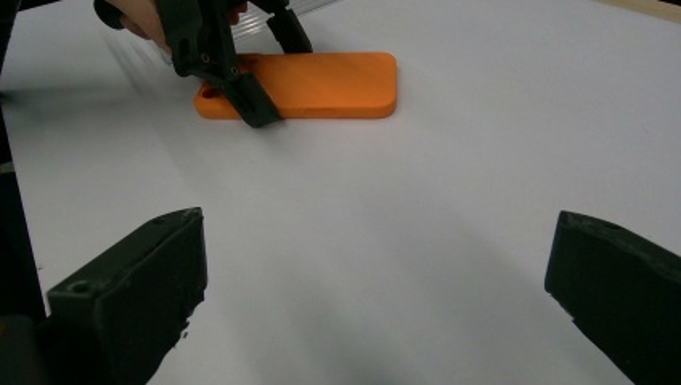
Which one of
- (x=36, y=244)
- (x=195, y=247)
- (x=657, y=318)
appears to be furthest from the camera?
(x=36, y=244)

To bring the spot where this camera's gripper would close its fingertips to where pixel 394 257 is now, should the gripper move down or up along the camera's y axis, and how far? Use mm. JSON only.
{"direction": "down", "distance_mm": 27}

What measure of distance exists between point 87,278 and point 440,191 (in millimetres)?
177

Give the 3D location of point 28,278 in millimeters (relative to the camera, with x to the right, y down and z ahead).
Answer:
(-171, 47, 190)

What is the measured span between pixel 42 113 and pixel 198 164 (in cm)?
17.3

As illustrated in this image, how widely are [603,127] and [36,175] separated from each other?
38.7cm

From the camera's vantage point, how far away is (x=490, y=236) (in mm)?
182

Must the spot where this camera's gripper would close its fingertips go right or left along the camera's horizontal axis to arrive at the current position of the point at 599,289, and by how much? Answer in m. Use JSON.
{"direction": "right", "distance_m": 0.046}

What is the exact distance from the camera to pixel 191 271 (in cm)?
8.3

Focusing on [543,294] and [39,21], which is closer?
[543,294]

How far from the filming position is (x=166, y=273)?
7.2 centimetres

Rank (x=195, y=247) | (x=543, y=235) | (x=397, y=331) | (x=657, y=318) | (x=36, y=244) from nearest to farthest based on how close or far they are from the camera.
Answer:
(x=657, y=318) < (x=195, y=247) < (x=397, y=331) < (x=543, y=235) < (x=36, y=244)

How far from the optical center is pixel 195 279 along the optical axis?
84mm

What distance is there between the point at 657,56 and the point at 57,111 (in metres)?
0.49

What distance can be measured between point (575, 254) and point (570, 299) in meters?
0.01

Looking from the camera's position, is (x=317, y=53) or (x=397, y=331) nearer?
(x=397, y=331)

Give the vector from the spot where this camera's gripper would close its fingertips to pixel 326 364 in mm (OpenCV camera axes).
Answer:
(-15, 67, 36)

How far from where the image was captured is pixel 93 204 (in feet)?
0.72

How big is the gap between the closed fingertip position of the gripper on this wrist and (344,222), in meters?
0.08

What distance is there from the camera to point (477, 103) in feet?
0.83

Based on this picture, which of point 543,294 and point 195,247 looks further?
point 543,294

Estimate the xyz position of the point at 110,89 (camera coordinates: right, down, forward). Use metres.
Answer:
(-0.206, -0.093, 0.309)

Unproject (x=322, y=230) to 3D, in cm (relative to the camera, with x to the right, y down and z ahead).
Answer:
(-1.0, 2.1, 19.4)

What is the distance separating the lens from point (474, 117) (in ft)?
0.80

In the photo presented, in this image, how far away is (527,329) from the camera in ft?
0.49

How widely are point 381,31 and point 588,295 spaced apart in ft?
1.03

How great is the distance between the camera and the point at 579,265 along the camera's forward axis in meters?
0.08
